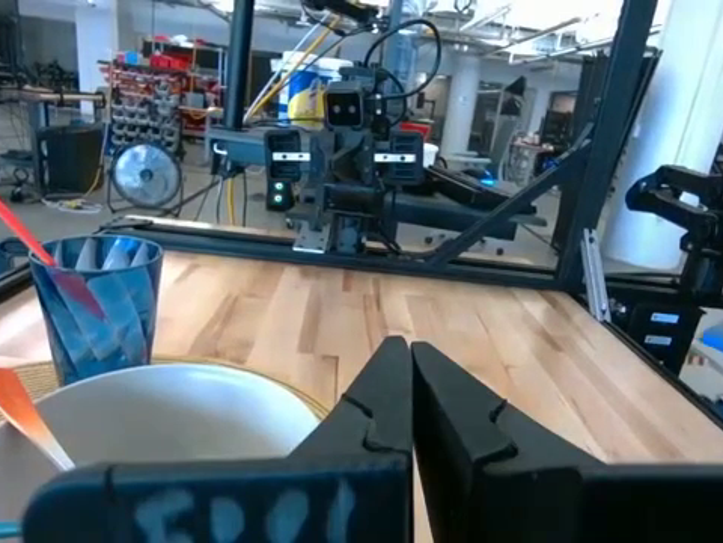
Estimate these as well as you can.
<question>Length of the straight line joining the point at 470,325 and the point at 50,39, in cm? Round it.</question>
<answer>413 centimetres.</answer>
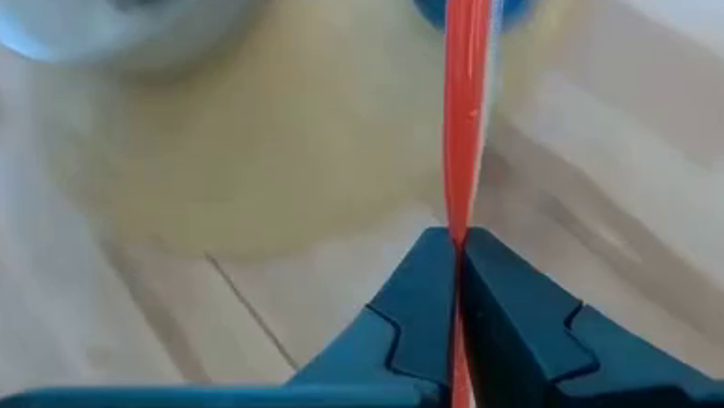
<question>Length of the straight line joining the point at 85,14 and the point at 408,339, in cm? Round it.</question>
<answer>36 centimetres.</answer>
